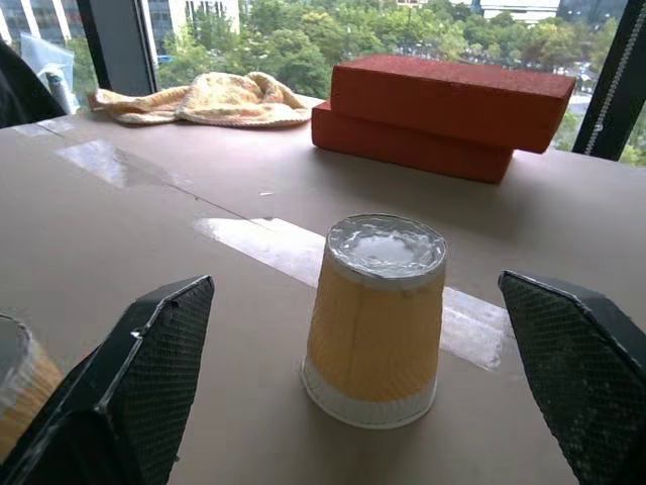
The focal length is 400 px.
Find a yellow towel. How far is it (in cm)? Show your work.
Pixel: (220, 100)
Opposite edges: (91, 103), (297, 98)
Size in pixels = sqrt((297 - 91)^2 + (103 - 98)^2) = 206 px
Real size ≈ 31.4 cm
Depth = focal length * real size / size in pixels = 400 * 31.4 / 206 = 61.0 cm
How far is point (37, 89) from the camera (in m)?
0.79
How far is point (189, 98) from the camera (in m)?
0.59
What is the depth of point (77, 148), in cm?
47.4
